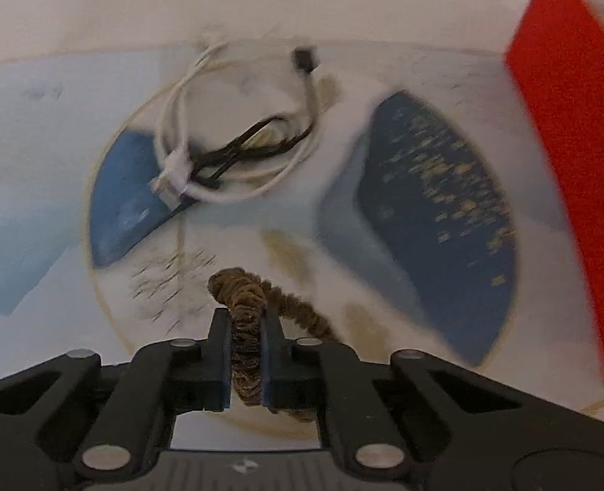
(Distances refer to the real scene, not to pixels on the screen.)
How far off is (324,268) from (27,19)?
0.306 meters

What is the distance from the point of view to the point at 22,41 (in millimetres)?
278

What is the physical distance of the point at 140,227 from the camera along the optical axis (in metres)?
0.221

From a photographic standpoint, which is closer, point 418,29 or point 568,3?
point 568,3

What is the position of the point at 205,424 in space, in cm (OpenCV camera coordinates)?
(-3.8, 7.5, 18.0)

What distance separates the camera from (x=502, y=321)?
0.227 metres

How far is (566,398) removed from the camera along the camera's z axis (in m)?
0.210

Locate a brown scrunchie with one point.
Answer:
(248,324)

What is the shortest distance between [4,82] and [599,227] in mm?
395

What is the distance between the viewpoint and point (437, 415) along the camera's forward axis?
0.240ft

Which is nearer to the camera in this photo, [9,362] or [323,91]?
[9,362]

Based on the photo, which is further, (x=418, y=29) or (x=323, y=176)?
(x=418, y=29)

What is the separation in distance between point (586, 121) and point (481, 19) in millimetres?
198

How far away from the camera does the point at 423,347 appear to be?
0.214 m

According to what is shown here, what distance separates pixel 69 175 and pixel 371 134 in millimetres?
180

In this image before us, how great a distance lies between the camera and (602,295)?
0.230 meters

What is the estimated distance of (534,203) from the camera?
273 millimetres

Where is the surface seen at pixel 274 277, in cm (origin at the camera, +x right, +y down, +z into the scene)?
(-1.3, 1.5, 22.0)
